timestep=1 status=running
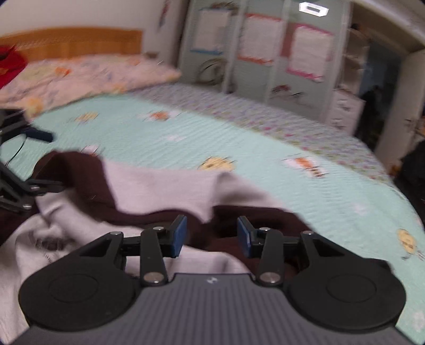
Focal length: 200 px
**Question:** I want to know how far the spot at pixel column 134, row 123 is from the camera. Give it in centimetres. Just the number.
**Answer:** 66.3

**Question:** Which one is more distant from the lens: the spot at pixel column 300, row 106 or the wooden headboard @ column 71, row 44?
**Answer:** spot at pixel column 300, row 106

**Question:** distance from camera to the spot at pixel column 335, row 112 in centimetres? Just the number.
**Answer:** 186.1

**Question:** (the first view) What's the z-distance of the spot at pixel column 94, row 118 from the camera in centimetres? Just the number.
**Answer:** 66.0

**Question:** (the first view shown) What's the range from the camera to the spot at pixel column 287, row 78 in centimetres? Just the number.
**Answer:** 194.7

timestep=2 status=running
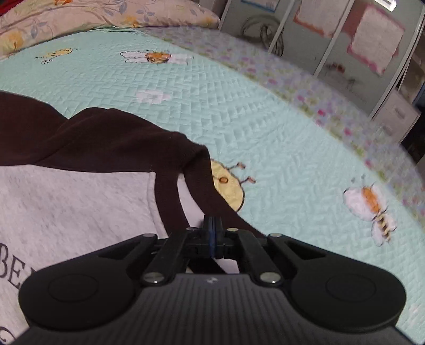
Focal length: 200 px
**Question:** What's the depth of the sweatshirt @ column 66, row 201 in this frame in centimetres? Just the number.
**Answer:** 14.0

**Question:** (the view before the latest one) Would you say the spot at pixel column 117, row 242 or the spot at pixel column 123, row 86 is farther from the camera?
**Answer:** spot at pixel column 123, row 86

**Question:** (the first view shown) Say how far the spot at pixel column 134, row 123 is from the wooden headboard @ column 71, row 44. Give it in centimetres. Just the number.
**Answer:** 112.2

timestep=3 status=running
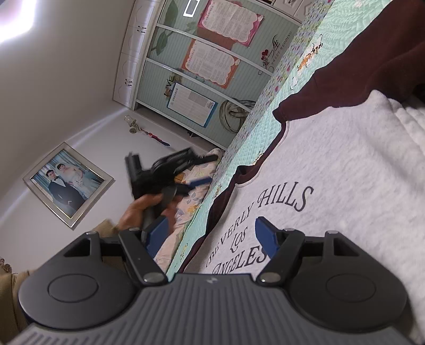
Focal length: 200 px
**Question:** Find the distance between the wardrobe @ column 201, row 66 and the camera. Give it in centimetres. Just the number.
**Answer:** 211.7

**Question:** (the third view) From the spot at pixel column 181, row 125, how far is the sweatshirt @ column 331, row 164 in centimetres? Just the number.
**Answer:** 283.7

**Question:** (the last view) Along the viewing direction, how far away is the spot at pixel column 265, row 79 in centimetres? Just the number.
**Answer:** 199.2

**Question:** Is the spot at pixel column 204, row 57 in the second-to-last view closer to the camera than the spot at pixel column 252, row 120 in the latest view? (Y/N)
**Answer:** Y.

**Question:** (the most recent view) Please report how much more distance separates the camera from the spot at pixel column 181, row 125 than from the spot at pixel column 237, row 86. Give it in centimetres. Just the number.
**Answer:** 67.6

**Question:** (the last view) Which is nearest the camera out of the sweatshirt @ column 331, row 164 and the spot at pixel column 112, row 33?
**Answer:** sweatshirt @ column 331, row 164

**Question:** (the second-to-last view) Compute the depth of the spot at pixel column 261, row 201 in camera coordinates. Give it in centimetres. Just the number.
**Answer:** 21.7

